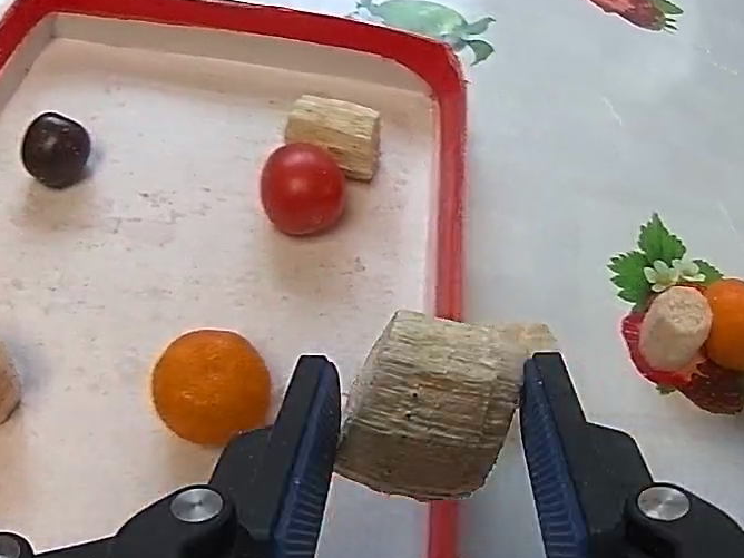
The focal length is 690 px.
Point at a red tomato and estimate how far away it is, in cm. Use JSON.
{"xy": [303, 183], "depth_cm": 23.5}
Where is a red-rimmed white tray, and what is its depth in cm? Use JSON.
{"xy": [93, 273], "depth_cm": 21.9}
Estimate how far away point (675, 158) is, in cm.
33.0
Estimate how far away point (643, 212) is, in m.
0.300
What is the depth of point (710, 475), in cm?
21.9
